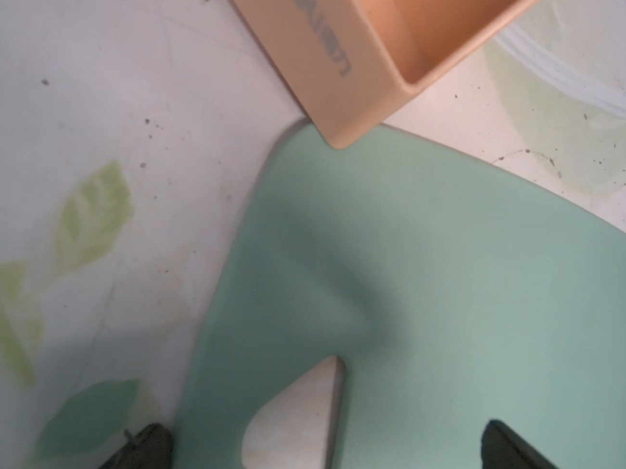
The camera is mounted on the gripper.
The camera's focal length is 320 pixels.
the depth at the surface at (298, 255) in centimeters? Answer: around 11.3 centimeters
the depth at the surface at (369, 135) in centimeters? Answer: around 12.8 centimeters
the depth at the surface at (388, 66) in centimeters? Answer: around 7.6 centimeters
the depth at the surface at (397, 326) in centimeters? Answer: around 12.6 centimeters
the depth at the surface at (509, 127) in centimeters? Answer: around 16.1 centimeters
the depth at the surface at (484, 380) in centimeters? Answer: around 14.1 centimeters
